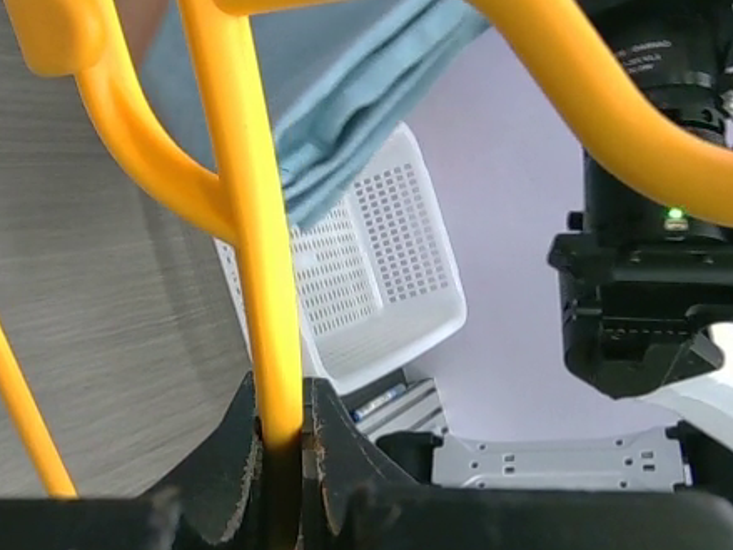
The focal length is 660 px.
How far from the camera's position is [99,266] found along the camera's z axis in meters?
0.51

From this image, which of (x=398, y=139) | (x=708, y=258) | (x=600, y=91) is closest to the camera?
(x=600, y=91)

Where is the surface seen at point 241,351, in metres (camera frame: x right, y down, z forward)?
(-0.122, 0.075, 0.625)

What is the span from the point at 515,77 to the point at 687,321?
1.925 ft

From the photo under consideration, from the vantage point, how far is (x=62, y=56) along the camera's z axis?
0.08 meters

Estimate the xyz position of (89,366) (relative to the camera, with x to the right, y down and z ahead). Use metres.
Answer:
(-0.211, 0.070, 0.479)

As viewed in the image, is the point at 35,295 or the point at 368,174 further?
the point at 368,174

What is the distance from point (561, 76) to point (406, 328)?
2.393 feet

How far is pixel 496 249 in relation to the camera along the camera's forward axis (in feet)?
2.84

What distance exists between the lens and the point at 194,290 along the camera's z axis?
0.59 m

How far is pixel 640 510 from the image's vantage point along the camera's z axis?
3.6 cm

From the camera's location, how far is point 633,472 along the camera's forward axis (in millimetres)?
517

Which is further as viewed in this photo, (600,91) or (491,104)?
(491,104)

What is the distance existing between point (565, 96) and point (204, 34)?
44 millimetres

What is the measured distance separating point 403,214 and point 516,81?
210 millimetres

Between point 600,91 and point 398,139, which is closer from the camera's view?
point 600,91

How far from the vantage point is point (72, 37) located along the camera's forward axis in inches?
3.24

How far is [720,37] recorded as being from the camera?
300mm

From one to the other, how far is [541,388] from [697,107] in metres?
0.62

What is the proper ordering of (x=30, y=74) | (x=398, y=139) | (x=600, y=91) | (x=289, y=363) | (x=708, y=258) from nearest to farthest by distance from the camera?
1. (x=600, y=91)
2. (x=289, y=363)
3. (x=708, y=258)
4. (x=30, y=74)
5. (x=398, y=139)

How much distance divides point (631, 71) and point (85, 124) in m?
0.43

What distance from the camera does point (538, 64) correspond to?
0.08 m

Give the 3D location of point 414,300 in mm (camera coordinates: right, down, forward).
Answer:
(60, 33, 849)
